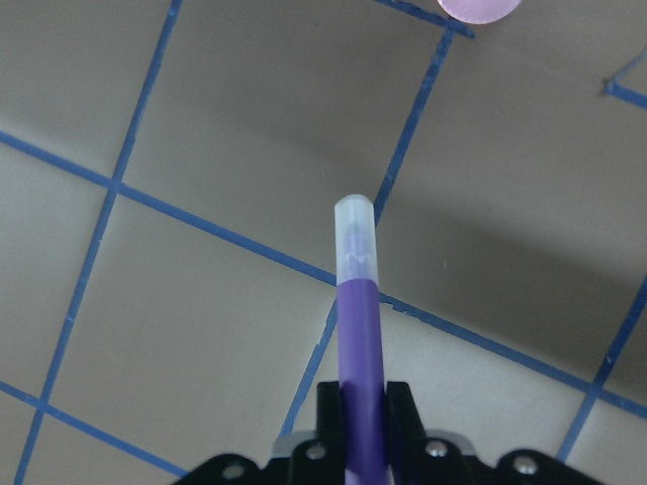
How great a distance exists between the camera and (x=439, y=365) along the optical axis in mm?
432

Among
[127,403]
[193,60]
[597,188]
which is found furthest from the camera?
[127,403]

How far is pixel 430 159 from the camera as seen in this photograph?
1.368 feet

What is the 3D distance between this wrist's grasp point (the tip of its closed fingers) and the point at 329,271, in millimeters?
278

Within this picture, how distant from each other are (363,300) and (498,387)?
316mm

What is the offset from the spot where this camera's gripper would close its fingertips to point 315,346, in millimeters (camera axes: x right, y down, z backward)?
(-22, 39, -283)

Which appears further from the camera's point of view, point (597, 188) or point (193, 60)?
point (193, 60)

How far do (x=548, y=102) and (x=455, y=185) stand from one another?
104mm

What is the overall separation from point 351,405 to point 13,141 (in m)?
0.468

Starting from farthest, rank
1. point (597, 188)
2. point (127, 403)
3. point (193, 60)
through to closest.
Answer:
1. point (127, 403)
2. point (193, 60)
3. point (597, 188)

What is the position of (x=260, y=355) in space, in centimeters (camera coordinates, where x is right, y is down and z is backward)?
(-6.3, 10.6, -45.0)

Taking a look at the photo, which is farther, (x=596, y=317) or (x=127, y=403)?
(x=127, y=403)

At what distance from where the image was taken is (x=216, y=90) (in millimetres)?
432

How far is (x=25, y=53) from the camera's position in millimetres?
448

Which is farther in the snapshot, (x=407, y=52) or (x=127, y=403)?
(x=127, y=403)

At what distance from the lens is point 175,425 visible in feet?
1.530

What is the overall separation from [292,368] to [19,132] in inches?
13.82

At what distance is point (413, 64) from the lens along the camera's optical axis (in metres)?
0.411

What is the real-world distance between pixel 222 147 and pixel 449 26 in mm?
227

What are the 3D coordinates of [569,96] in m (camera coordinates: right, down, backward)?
(0.208, -0.127, -0.400)

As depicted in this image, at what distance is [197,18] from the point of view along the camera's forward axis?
0.428 meters

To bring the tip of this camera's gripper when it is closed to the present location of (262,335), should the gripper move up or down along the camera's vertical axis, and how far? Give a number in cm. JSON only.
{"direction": "down", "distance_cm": 3.0}

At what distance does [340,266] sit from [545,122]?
30.9cm

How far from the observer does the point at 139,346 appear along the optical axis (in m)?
0.463

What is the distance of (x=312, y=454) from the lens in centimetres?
11.3

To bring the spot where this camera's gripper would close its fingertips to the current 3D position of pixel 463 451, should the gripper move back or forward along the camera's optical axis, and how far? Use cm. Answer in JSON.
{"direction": "back", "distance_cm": 5.0}

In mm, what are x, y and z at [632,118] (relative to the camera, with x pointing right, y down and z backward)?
(260, -107, -396)
